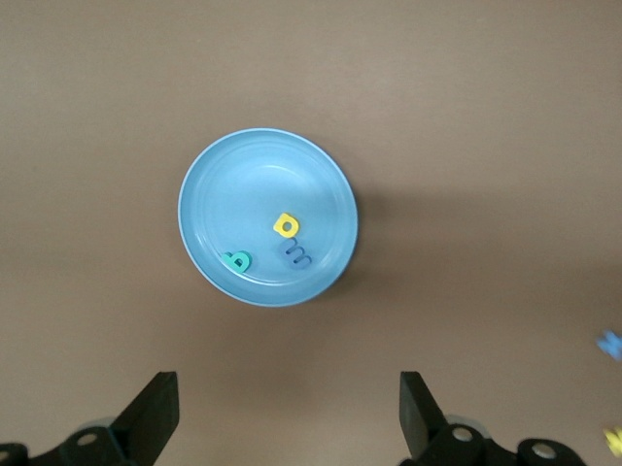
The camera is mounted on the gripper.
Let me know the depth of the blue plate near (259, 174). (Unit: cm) 41.4 cm or so.
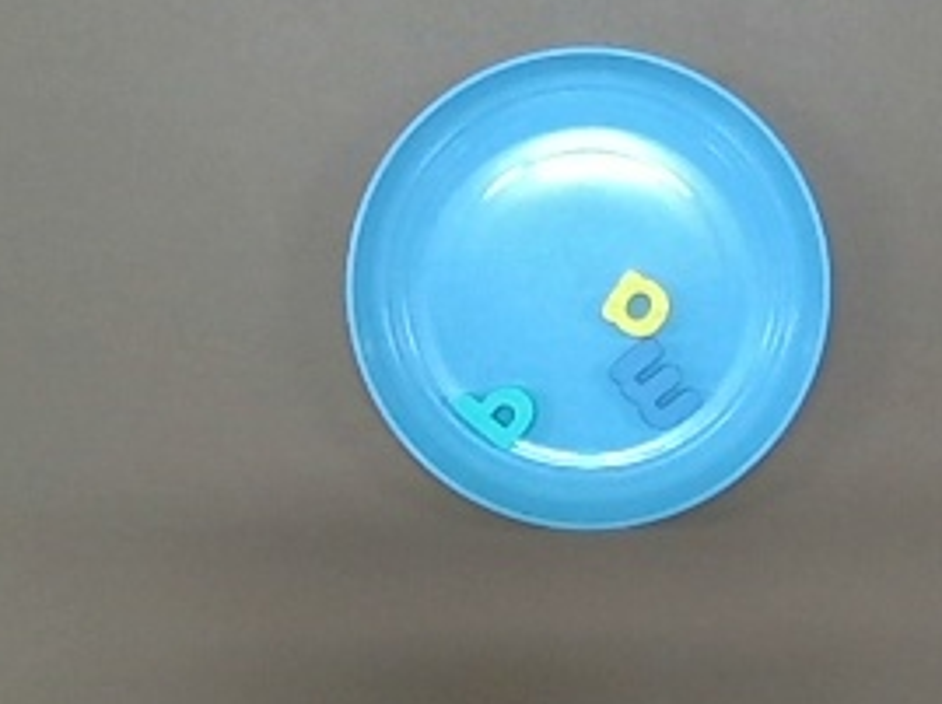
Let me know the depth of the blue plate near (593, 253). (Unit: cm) 57.0 cm or so.
